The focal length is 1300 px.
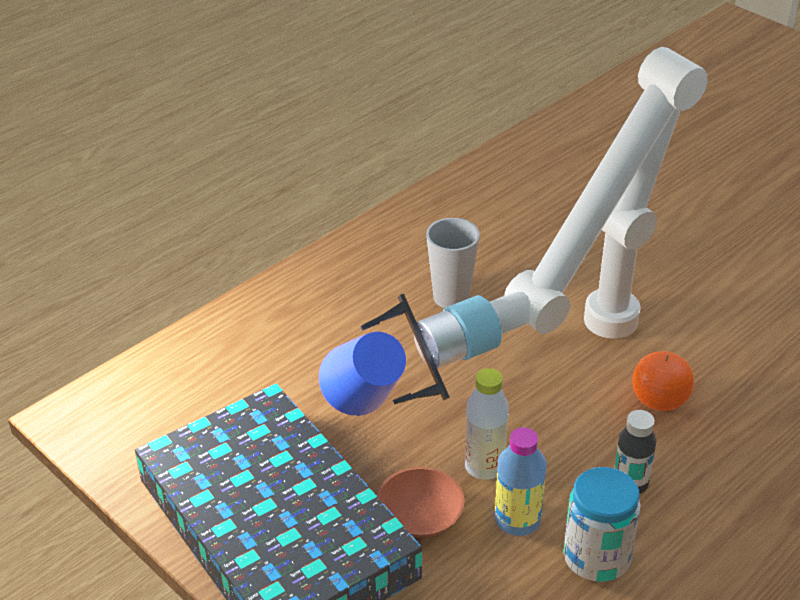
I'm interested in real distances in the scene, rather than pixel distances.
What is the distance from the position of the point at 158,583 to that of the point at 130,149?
1.388 m

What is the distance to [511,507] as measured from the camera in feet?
4.766

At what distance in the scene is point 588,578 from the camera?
1426mm

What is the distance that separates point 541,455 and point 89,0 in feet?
9.677

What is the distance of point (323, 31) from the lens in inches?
149.37

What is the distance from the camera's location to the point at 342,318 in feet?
5.796

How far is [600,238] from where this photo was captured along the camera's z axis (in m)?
1.895

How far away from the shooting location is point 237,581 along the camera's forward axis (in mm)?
1367

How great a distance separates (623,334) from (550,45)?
214.7 centimetres

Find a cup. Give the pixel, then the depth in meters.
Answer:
[362,373], 1.440 meters

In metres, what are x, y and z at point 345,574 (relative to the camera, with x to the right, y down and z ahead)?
(-0.057, 0.289, 1.373)

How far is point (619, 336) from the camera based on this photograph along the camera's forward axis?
172.4 centimetres

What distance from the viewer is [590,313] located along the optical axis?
5.653 feet

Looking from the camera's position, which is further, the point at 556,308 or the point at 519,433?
the point at 556,308

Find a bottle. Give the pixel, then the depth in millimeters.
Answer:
(520,484), 1424 millimeters

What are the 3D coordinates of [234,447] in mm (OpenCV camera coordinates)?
(-192, 171, 1512)

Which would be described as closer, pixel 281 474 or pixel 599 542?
pixel 599 542

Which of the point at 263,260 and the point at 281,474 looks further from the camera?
the point at 263,260

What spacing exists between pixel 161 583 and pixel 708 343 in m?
1.107
